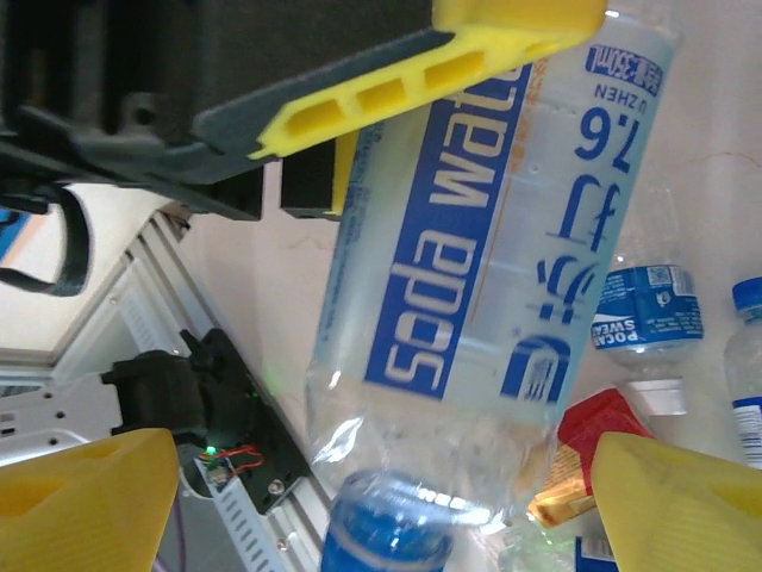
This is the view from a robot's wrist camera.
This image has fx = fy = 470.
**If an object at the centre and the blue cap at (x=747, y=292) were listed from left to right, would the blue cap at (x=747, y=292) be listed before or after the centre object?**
after

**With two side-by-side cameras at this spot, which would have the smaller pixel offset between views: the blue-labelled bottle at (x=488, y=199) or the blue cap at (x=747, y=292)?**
the blue cap

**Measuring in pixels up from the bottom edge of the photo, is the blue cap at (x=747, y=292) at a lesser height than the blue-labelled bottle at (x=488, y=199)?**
yes

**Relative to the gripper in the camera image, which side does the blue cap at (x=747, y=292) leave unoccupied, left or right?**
left

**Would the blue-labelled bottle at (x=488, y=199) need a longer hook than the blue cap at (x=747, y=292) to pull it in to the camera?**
no

